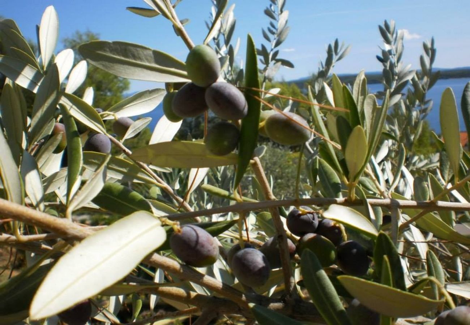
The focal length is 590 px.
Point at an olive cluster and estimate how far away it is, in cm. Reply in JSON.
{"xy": [208, 99], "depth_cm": 24.2}
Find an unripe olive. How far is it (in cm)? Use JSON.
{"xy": [194, 246], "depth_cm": 25.4}
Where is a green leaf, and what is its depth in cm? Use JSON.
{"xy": [251, 115], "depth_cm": 24.6}
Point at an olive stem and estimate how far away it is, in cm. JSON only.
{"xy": [277, 226], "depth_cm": 28.5}
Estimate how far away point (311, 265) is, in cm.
24.6
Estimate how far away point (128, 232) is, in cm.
21.8
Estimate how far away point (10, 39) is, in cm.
33.4
